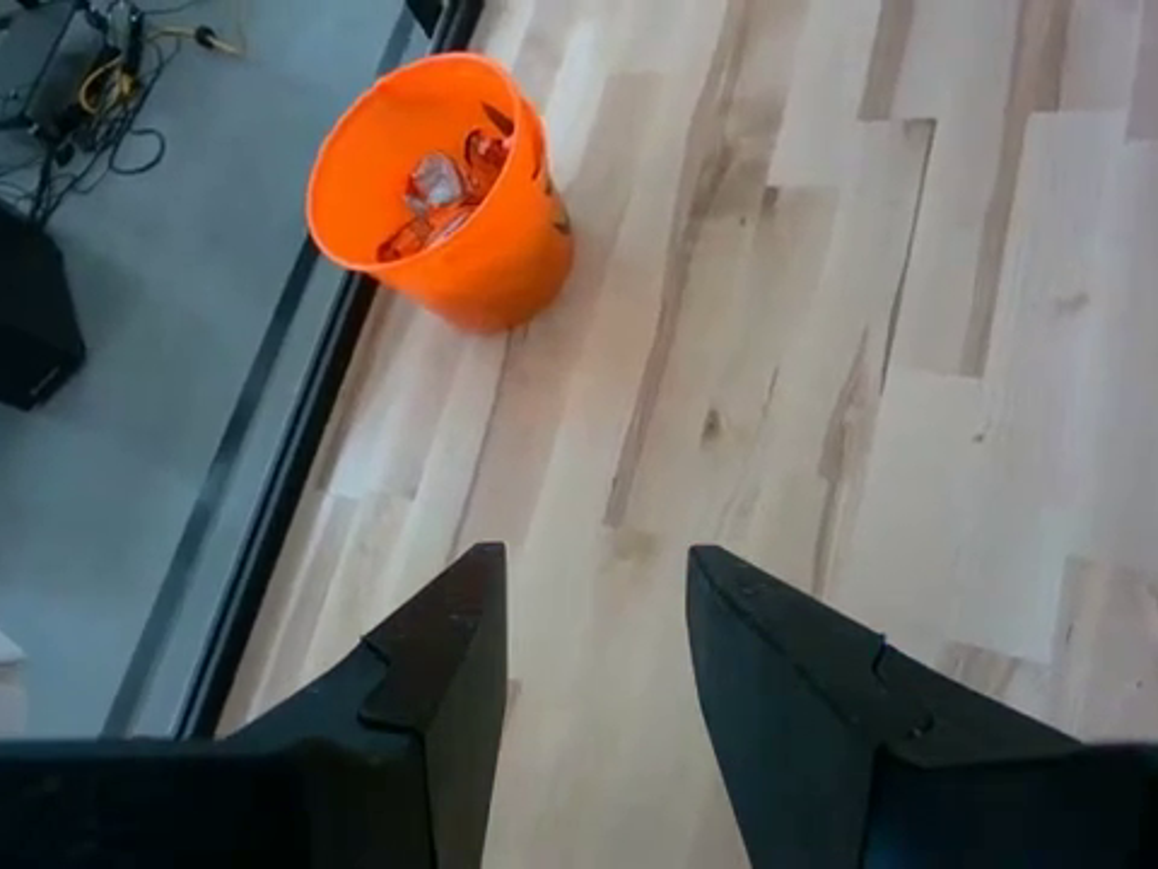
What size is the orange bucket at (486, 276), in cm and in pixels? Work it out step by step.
True size ≈ 16.5 cm
Opposite edges: (339, 123), (573, 243)
Size in pixels = √((573 - 339)² + (243 - 123)²) = 263 px
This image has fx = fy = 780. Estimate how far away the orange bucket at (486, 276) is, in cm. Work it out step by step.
Distance from the camera = focal length · true size / size in pixels = 780 · 16.5 / 263 = 48.9 cm
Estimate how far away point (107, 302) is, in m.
2.278
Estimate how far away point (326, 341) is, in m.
0.575
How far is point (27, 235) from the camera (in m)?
2.331
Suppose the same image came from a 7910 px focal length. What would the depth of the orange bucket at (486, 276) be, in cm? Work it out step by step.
Distance from the camera = focal length · true size / size in pixels = 7910 · 16.5 / 263 = 496.3 cm
